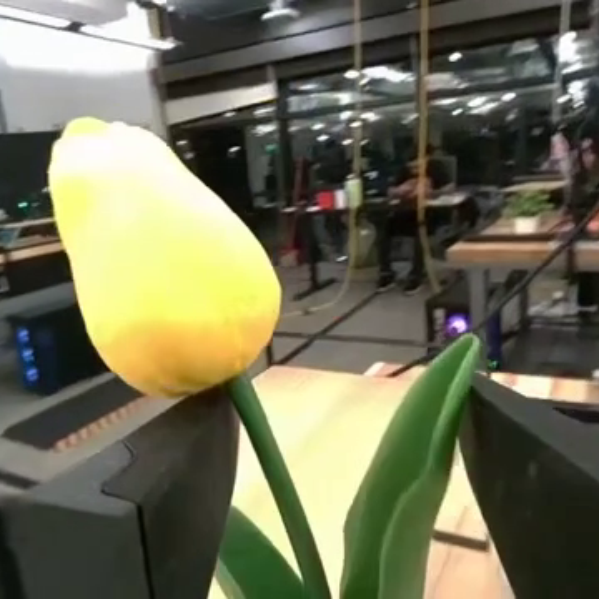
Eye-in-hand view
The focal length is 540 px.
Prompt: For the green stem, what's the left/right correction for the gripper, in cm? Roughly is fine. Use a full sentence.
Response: The lateral shift required before the jaws line up with the green stem is 2 centimetres left.

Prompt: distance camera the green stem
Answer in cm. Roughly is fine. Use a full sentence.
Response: The green stem lies at roughly 10 centimetres from the camera.

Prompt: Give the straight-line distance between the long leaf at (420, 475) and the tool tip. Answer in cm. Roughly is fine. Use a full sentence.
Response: The gap from the gripper tips to the long leaf at (420, 475) is around 2 centimetres.

